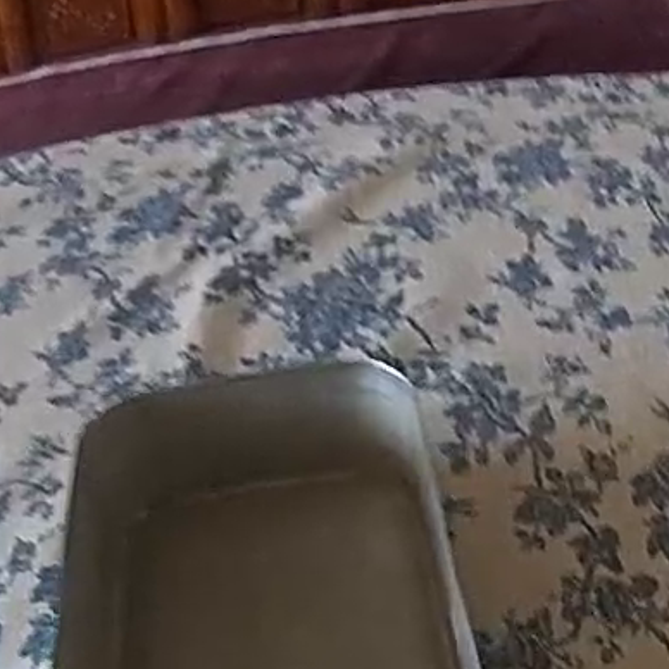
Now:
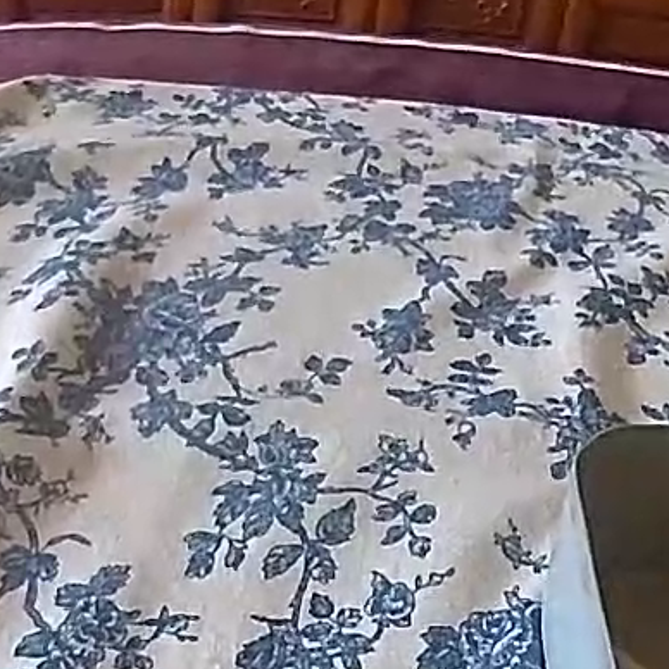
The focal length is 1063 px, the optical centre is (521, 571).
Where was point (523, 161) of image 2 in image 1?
[204, 163]
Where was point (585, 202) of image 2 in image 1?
[249, 187]
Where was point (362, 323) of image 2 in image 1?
[41, 349]
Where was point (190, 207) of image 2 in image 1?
out of view
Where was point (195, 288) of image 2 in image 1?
out of view
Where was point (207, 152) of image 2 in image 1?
out of view
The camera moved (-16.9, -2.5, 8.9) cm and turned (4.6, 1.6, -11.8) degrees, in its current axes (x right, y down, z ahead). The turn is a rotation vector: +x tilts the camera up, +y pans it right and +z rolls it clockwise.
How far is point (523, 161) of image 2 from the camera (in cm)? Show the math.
Match in image 1: (204, 163)
Lens distortion: too large to triangulate
Estimated depth ≈ 55.2 cm
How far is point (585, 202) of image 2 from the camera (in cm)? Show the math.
Match in image 1: (249, 187)
Lens distortion: too large to triangulate
Estimated depth ≈ 52.6 cm
